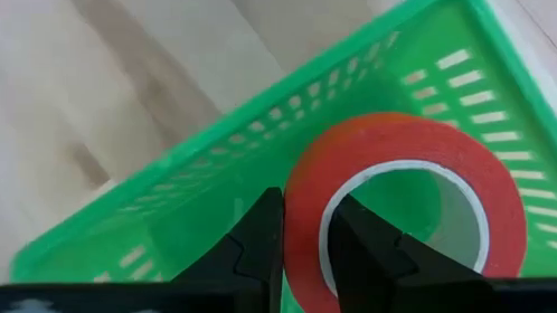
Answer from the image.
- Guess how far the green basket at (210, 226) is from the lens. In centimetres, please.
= 15.6
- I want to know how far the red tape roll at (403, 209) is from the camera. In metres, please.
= 0.156
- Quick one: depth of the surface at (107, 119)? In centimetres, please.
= 15.6
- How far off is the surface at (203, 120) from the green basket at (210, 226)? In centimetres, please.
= 4.5
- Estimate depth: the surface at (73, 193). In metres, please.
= 0.159
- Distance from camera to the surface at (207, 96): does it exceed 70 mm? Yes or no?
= yes
